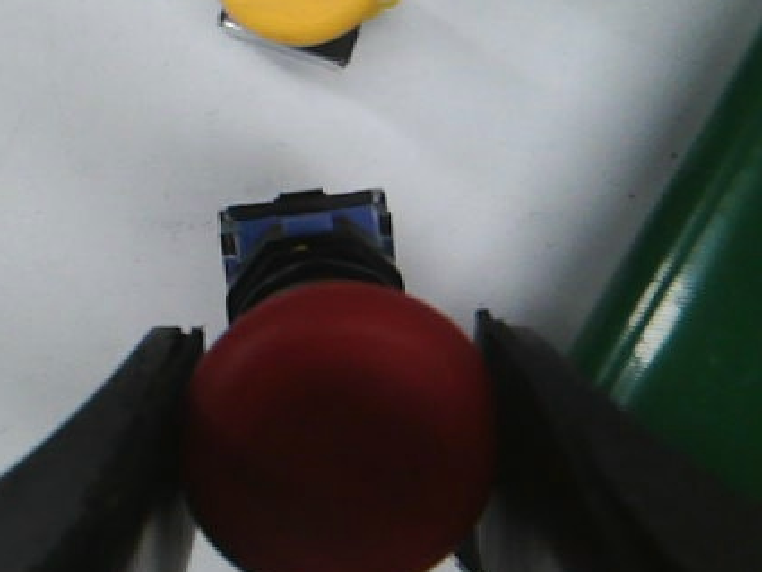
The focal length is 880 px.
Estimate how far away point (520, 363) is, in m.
0.110
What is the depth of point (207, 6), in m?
0.252
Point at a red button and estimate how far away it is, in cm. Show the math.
Pixel: (339, 447)
Opposite edges: (185, 439), (493, 439)
Size in pixels = 493 − 185 = 308 px
Physical size ≈ 3.6 cm
Depth = focal length × physical size / size in pixels = 880 × 3.6 / 308 = 10.3 cm
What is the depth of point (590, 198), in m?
0.257
